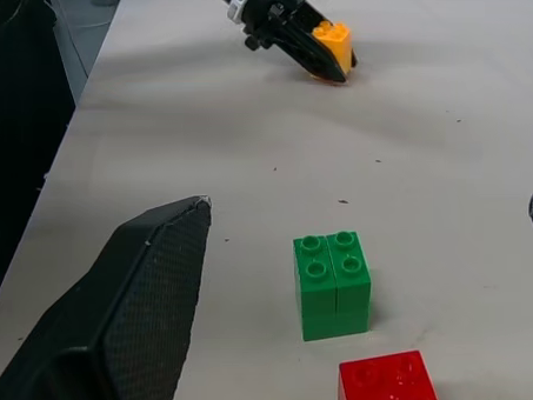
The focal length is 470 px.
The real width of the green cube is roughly 2.9 cm.
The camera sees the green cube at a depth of 18.8 cm.
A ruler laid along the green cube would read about 4.6 cm.
